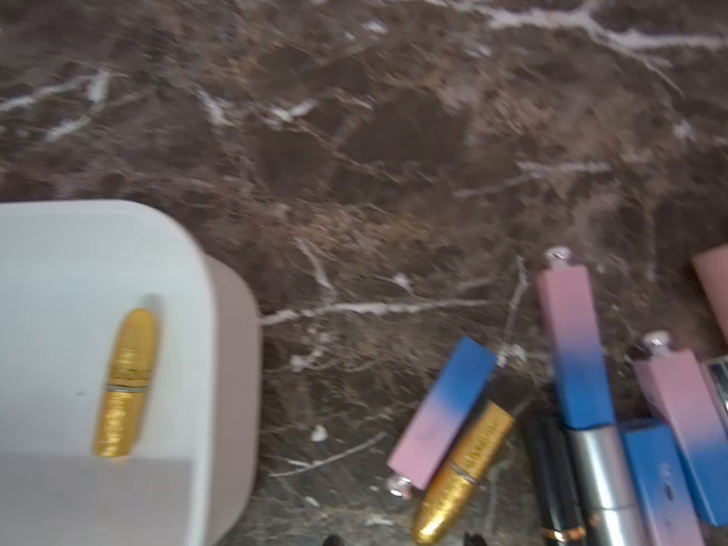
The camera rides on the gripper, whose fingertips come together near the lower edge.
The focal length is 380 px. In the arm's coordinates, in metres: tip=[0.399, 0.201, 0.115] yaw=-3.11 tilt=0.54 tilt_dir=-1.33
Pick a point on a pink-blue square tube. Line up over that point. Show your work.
Pink-blue square tube: at (439, 414)
Going straight down, the gripper lands at: (424, 433)
Offset right in the image ≈ 0.006 m
Offset up in the image ≈ 0.009 m
Image right, in the arm's axes = (cos(yaw), sin(yaw)) = (cos(-3.11), sin(-3.11)) = (-1.000, -0.032)
Image up, in the arm's axes = (-sin(yaw), cos(yaw)) = (0.032, -1.000)
Move = offset right × image right + offset up × image up = 0.006 × (-1.000, -0.032) + 0.009 × (0.032, -1.000) = (-0.006, -0.009) m
Target = tip + move = (0.399, 0.201) + (-0.006, -0.009) = (0.393, 0.192) m
Length of the move = √((-0.006)² + (-0.009)²) = 0.011 m
Lined up already (within 0.02 m)? 0.011 < 0.02, so yes
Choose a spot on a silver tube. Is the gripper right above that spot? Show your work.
Silver tube: at (608, 507)
Going straight down, the gripper lands at: (424, 433)
Offset right in the image ≈ 0.081 m
Offset up in the image ≈ -0.027 m
Image right, in the arm's axes = (cos(yaw), sin(yaw)) = (cos(-3.11), sin(-3.11)) = (-1.000, -0.032)
Image up, in the arm's axes = (-sin(yaw), cos(yaw)) = (0.032, -1.000)
Move = offset right × image right + offset up × image up = 0.081 × (-1.000, -0.032) + (-0.027) × (0.032, -1.000) = (-0.082, 0.024) m
Target = tip + move = (0.399, 0.201) + (-0.082, 0.024) = (0.317, 0.225) m
Length of the move = √((-0.082)² + 0.024²) = 0.085 m
Lined up (within 0.02 m)? 0.085 ≥ 0.02, so no
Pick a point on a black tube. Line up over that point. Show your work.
Black tube: at (563, 519)
Going straight down, the gripper lands at: (424, 433)
Offset right in the image ≈ 0.062 m
Offset up in the image ≈ -0.033 m
Image right, in the arm's axes = (cos(yaw), sin(yaw)) = (cos(-3.11), sin(-3.11)) = (-1.000, -0.032)
Image up, in the arm's axes = (-sin(yaw), cos(yaw)) = (0.032, -1.000)
Move = offset right × image right + offset up × image up = 0.062 × (-1.000, -0.032) + (-0.033) × (0.032, -1.000) = (-0.063, 0.031) m
Target = tip + move = (0.399, 0.201) + (-0.063, 0.031) = (0.336, 0.232) m
Length of the move = √((-0.063)² + 0.031²) = 0.070 m
Lined up already (within 0.02 m)? 0.070 ≥ 0.02, so no
